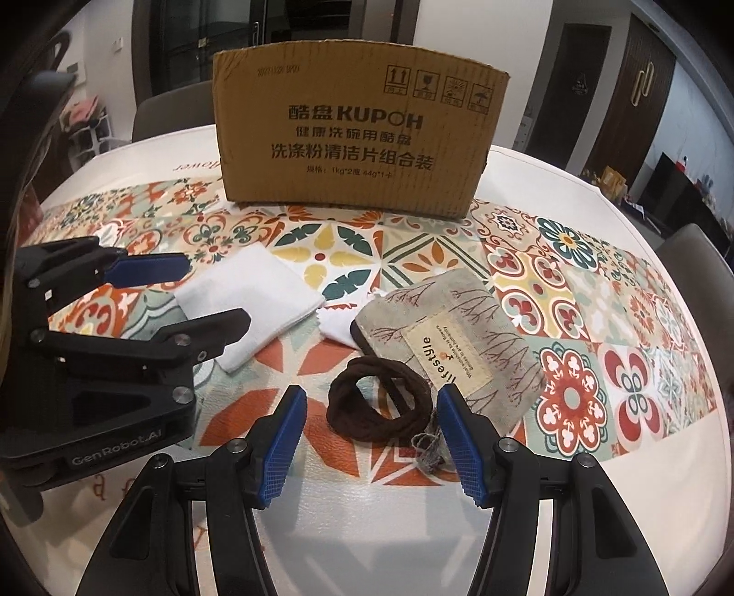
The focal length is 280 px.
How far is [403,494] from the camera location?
114 millimetres

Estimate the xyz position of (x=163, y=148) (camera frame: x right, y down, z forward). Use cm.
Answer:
(-41.5, -33.5, 37.4)

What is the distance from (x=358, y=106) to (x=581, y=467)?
0.24m

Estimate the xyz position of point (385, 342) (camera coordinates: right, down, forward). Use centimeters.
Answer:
(0.7, 1.4, 14.9)

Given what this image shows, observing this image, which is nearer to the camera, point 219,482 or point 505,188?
point 219,482

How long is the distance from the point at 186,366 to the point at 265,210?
0.19 m

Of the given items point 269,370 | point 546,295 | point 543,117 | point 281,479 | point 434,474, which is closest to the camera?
point 281,479

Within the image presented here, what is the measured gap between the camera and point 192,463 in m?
0.07

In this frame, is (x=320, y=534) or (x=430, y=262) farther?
(x=430, y=262)

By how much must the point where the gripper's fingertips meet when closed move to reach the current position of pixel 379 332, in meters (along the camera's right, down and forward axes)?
(0.003, -0.028, 0.022)

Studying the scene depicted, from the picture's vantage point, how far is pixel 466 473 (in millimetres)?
79

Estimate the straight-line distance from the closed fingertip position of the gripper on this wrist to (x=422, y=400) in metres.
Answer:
0.02

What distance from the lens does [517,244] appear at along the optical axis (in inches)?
9.76

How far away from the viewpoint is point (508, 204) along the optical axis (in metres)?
0.30

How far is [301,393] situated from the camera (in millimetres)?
112

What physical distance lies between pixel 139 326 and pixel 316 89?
211mm

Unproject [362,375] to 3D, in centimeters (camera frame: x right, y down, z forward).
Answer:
(-0.4, 2.7, 12.8)

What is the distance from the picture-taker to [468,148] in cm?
18.9

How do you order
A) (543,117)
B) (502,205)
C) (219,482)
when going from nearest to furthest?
(219,482) < (502,205) < (543,117)

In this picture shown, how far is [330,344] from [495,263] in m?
0.16

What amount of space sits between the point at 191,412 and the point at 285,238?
17.0 cm

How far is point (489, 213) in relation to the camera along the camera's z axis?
0.28 m

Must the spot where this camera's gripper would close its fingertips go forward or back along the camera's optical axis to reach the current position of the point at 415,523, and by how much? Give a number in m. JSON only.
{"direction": "back", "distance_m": 0.024}

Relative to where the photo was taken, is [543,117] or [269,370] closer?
[269,370]

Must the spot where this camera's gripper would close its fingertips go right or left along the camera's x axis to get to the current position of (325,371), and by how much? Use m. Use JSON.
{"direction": "left", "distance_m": 0.026}

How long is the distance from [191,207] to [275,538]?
29.4cm

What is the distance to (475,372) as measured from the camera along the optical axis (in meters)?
0.14
